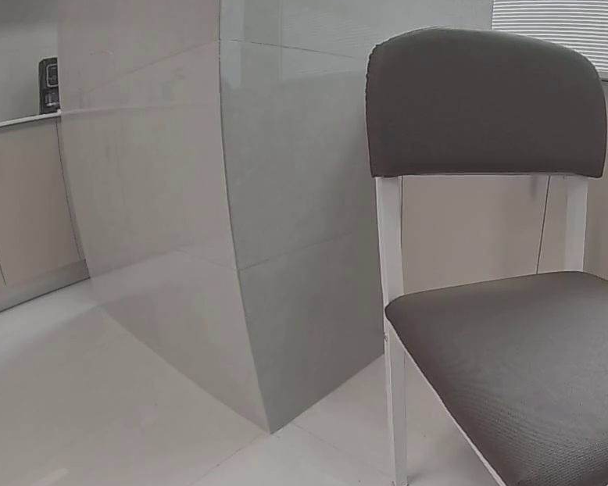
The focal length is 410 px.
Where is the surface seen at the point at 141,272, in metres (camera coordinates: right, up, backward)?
(-0.459, -0.072, -1.174)

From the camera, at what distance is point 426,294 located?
20.95 inches

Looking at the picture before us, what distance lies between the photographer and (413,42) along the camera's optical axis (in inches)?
18.66

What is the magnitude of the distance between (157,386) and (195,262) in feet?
1.567

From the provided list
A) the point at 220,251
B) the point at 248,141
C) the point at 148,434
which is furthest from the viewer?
the point at 148,434

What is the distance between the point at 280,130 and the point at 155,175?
0.327m

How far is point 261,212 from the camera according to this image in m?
0.797

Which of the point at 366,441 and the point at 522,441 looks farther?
the point at 366,441

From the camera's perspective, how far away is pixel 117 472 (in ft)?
2.764

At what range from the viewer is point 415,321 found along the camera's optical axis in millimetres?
464

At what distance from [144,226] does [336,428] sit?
27.01 inches

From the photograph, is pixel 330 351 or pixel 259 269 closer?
pixel 259 269

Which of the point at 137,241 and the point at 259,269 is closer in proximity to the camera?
the point at 259,269

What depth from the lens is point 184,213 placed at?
0.873 m

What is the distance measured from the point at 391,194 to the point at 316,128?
36.3cm

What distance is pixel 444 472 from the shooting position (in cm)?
70.8

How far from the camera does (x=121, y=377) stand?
1.211 m

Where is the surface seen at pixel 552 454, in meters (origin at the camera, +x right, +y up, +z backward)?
(0.171, -0.154, -0.226)

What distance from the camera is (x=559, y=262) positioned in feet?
2.467

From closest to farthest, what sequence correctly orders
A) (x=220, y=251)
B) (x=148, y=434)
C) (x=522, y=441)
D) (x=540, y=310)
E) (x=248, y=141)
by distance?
1. (x=522, y=441)
2. (x=540, y=310)
3. (x=248, y=141)
4. (x=220, y=251)
5. (x=148, y=434)

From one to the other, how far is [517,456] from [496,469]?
25 mm

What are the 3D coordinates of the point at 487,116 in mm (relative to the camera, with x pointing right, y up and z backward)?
(231, 176, -495)

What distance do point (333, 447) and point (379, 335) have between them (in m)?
0.400
